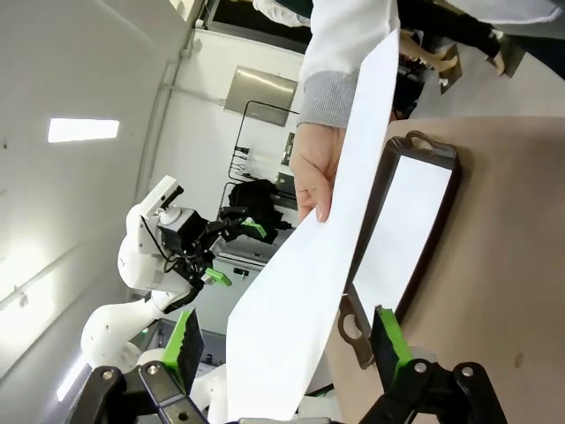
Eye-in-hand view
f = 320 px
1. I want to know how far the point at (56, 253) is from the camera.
233.3 cm.
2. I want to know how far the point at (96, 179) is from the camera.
278.7 cm.
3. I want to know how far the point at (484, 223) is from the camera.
33.7 cm.
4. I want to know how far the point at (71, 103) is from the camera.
202.4 cm.
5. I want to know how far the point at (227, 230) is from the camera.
50.7 cm.
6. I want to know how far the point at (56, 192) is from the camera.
217.4 cm.
